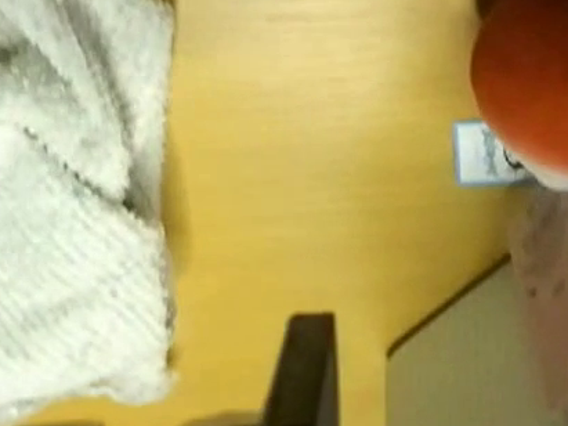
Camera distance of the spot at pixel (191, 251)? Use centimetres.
about 43.5 cm
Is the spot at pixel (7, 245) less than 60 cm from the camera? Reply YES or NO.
YES
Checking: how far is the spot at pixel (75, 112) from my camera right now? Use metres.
about 0.344 m
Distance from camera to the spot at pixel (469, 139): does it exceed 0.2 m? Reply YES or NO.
YES
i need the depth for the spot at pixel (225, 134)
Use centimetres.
about 39.2 cm
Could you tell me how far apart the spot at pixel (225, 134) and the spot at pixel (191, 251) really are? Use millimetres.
about 65 mm
